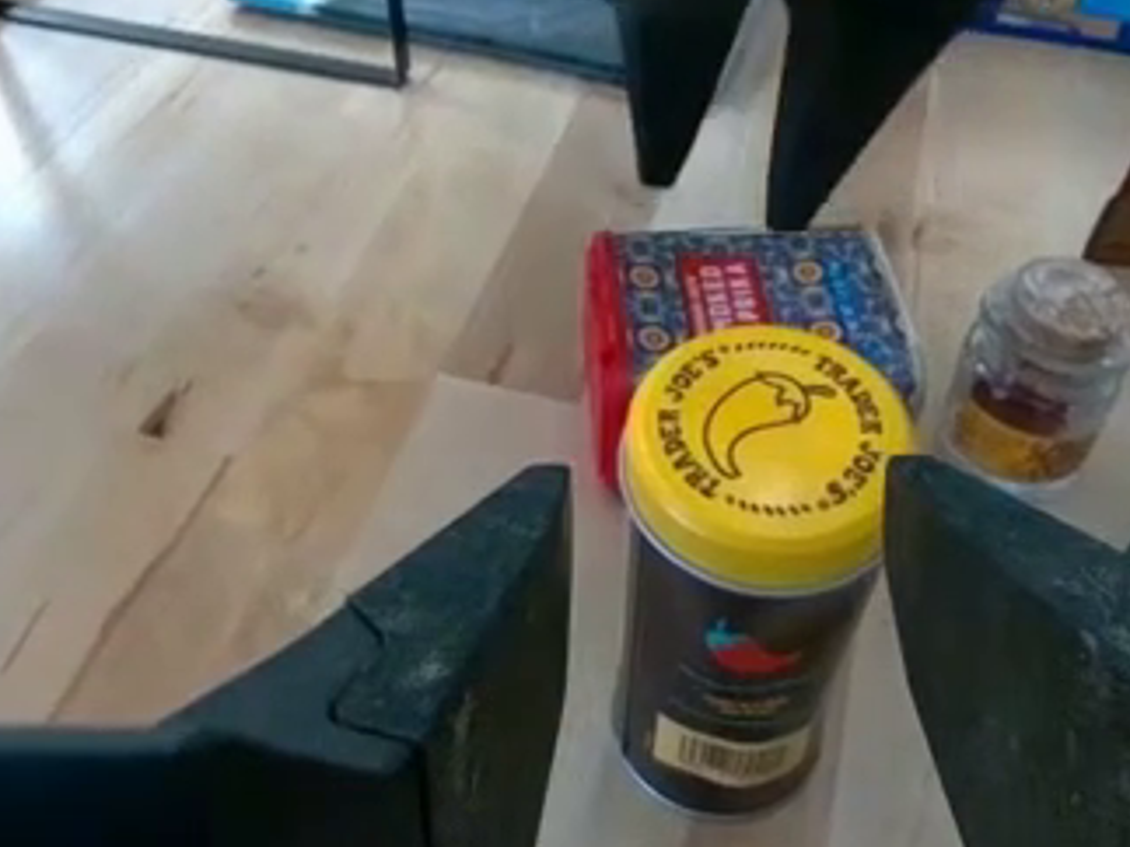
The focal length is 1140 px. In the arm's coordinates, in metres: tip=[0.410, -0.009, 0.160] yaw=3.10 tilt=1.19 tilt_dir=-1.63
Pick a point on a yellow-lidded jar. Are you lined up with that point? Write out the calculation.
Yellow-lidded jar: at (764, 439)
Going straight down, the gripper lands: below the picture
Gap right in the picture ≈ 0.016 m
Gap up in the picture ≈ 0.057 m
Picture right, in the arm's axes = (cos(yaw), sin(yaw)) = (cos(3.10), sin(3.10)) = (-0.999, 0.042)
Picture up, in the arm's axes = (-sin(yaw), cos(yaw)) = (-0.042, -0.999)
Move = gap right * picture right + gap up * picture up = 0.016 * (-0.999, 0.042) + 0.057 * (-0.042, -0.999) = (-0.018, -0.056) m
Goal = tip + move = (0.410, -0.009) + (-0.018, -0.056) = (0.392, -0.065) m
Length of the move = sqrt((-0.018)^2 + (-0.056)^2) = 0.059 m
Lined up (within 0.02 m)? 0.059 >= 0.02, so no
